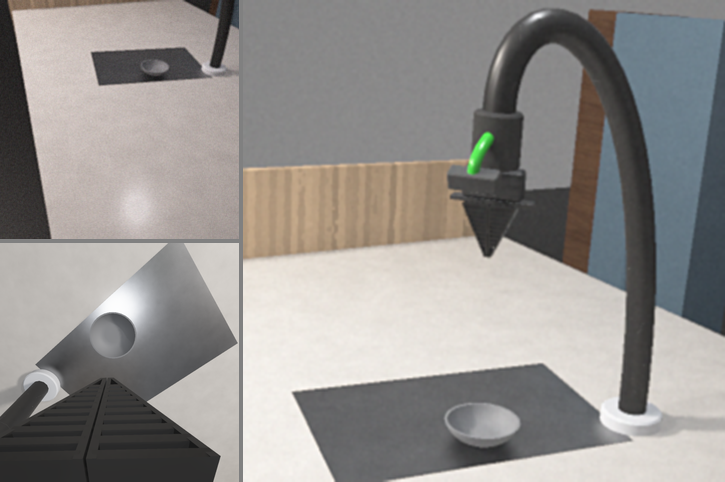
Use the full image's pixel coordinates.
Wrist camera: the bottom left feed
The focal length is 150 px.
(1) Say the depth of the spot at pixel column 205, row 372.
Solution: 41 cm.
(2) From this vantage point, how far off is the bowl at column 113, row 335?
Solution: 37 cm.
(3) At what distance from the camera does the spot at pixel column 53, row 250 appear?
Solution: 30 cm.
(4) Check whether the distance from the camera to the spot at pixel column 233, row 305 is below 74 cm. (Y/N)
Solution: Y.
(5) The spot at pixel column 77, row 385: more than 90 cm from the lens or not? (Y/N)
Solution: N.
